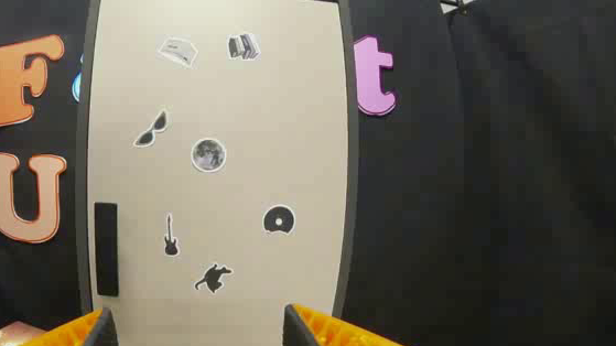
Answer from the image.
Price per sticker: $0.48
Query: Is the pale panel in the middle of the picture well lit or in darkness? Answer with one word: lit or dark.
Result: Lit
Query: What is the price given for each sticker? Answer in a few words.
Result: $0.48 per sticker
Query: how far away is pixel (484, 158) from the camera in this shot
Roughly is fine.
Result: 1142 mm
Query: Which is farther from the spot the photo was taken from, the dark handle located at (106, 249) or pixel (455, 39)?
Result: Pixel (455, 39)
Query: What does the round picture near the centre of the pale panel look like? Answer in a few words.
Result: A full moon
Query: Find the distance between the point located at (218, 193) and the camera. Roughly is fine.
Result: 448 mm
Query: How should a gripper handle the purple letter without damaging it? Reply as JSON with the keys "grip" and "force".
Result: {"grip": "hold it by its outer edges", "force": "gentle"}
